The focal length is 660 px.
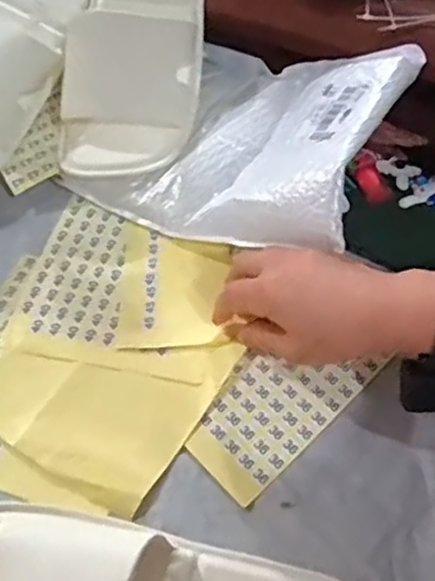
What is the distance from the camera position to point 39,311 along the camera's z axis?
52.8cm

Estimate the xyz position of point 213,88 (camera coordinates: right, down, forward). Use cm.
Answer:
(-0.4, -19.2, 62.0)

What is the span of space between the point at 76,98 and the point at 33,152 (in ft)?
0.204

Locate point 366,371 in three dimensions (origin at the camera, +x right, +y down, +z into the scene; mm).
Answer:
(109, 59, 483)

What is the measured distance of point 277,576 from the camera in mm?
409

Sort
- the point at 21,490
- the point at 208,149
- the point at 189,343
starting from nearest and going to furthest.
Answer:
the point at 21,490 < the point at 189,343 < the point at 208,149

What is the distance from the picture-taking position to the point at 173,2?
0.586 meters

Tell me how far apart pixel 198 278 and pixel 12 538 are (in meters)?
0.223

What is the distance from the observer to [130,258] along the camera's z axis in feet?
1.804

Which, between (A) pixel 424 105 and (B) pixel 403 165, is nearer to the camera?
(A) pixel 424 105

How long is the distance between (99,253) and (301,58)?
25.0 cm

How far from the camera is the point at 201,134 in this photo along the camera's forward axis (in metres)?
0.574

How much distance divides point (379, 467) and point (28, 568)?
0.733 feet

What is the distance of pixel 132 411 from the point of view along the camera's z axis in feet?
1.567

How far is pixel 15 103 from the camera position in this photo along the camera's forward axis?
568 mm

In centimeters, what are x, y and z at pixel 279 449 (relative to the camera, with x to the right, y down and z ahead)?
(4.3, 10.7, 45.8)

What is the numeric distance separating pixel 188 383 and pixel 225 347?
1.48 inches

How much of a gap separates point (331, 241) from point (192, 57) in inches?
9.16

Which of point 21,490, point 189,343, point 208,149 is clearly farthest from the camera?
point 208,149

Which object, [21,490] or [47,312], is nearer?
[21,490]

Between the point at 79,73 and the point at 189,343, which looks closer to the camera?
the point at 189,343

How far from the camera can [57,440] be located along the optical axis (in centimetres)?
46.9

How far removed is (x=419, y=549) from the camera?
0.423 m
